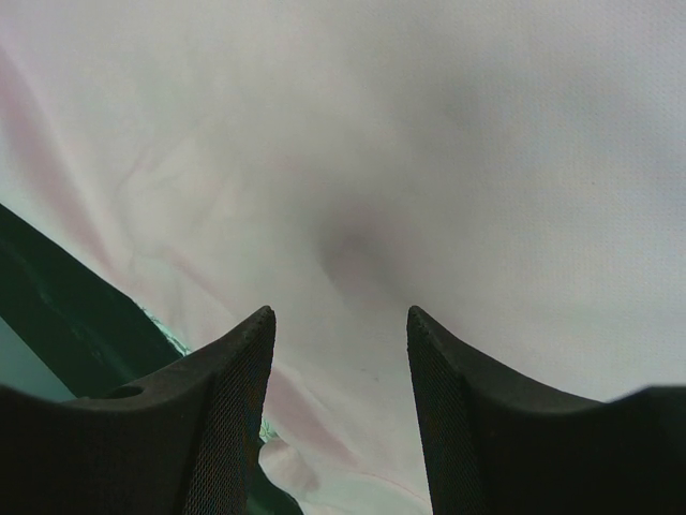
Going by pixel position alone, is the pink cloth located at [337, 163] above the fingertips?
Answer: yes
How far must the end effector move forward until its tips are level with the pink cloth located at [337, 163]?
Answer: 5.6 cm
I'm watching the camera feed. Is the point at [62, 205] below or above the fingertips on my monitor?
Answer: above
